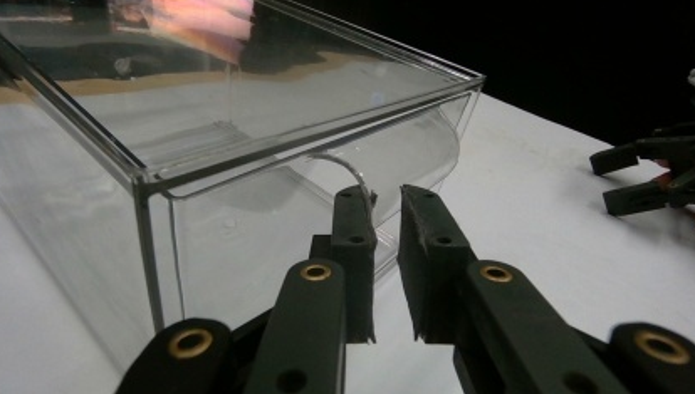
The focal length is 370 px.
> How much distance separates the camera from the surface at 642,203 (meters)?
0.307 metres.
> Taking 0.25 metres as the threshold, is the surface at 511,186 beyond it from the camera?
Yes.
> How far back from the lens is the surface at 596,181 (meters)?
0.382 metres.
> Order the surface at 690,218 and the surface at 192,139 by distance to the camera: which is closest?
The surface at 192,139.
